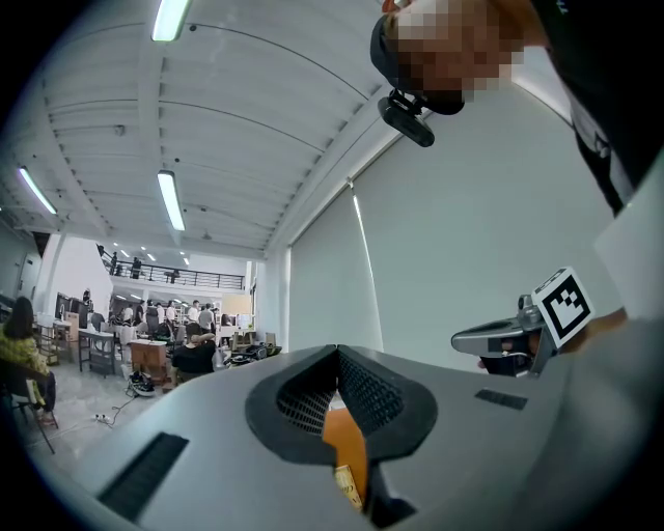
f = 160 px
I need to know: is the spot at pixel (193, 268) over 9.5 meters from the camera? Yes or no?
=> No.
Is the spot at pixel (362, 142) or is the spot at pixel (418, 340) the farther one from the camera?
=> The spot at pixel (362, 142).
From the camera's point of view, is the spot at pixel (198, 289) or the spot at pixel (434, 290) farther away?
=> The spot at pixel (198, 289).
how far away is the spot at pixel (435, 264) from the camera in this shot
Use m.
=> 0.86 meters.
The spot at pixel (362, 142) and the spot at pixel (435, 264): distance? Use m.
=> 1.26 meters.
Please report the distance between the lens and the spot at pixel (297, 341). Use m.
=> 2.14 meters.
